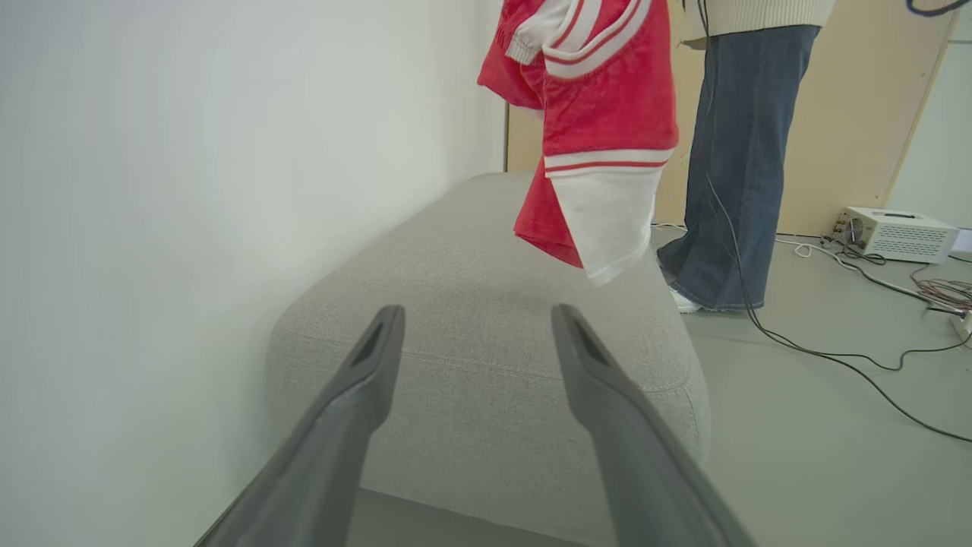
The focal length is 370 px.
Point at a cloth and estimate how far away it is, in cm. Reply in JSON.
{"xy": [744, 173], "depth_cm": 81.5}
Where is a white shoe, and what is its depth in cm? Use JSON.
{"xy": [693, 308], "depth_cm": 103.0}
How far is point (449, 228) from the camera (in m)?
0.663
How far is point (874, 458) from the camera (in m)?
0.614
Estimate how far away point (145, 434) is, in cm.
38.1
